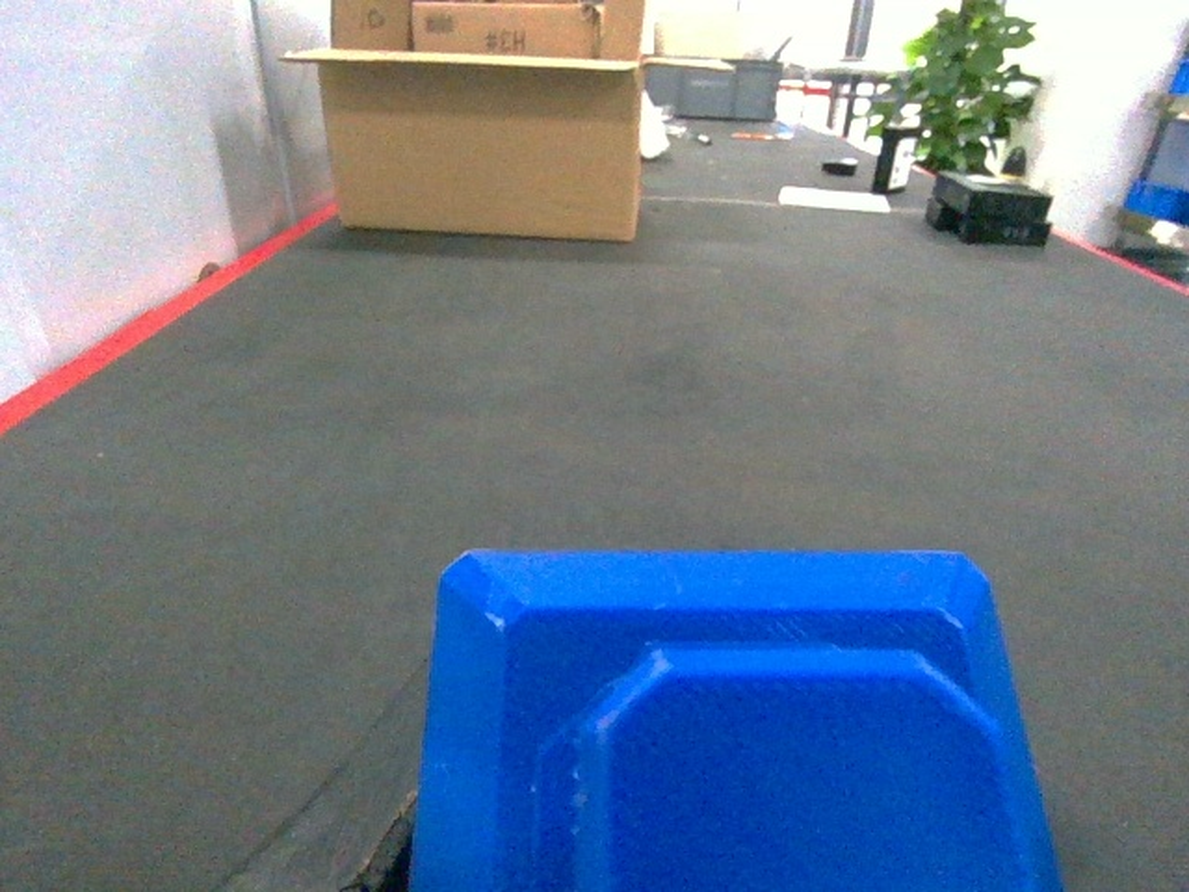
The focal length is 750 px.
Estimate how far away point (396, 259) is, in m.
1.05
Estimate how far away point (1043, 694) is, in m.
0.40
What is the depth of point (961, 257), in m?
1.18
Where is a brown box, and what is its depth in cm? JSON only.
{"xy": [506, 28], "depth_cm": 104.7}
